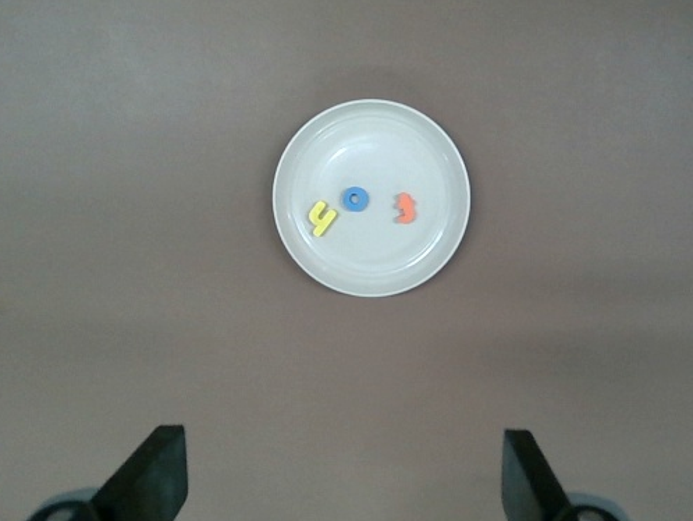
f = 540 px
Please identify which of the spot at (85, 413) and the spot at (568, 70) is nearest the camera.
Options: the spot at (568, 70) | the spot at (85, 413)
the spot at (568, 70)
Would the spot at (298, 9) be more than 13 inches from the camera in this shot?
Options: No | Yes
Yes
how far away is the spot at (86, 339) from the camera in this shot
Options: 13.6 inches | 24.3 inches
24.3 inches
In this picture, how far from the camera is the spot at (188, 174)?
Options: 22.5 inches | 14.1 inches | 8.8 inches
22.5 inches
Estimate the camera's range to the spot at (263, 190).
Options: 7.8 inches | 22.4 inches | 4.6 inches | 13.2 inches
22.4 inches
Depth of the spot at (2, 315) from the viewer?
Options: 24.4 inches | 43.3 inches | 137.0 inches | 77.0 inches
24.4 inches
